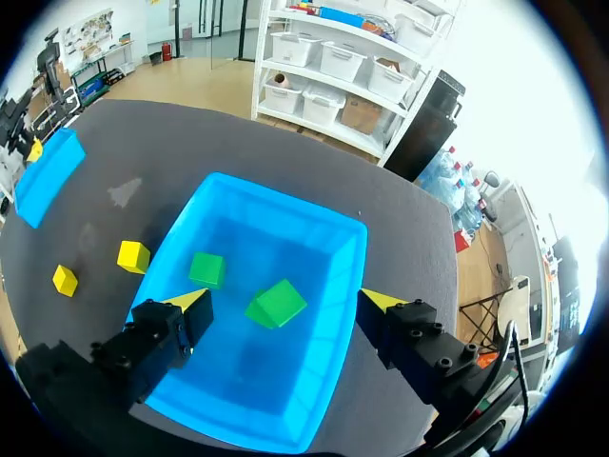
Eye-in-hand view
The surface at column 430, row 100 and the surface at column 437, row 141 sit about 31 centimeters from each other.
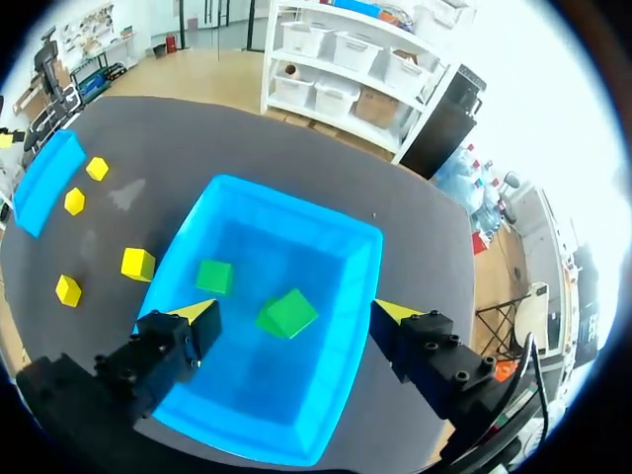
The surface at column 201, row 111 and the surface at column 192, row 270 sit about 33 centimeters from each other.
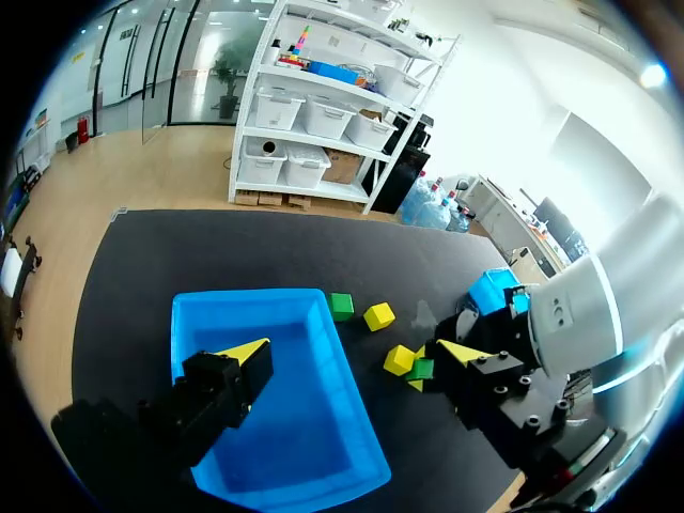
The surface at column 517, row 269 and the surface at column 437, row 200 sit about 97 centimeters from each other.
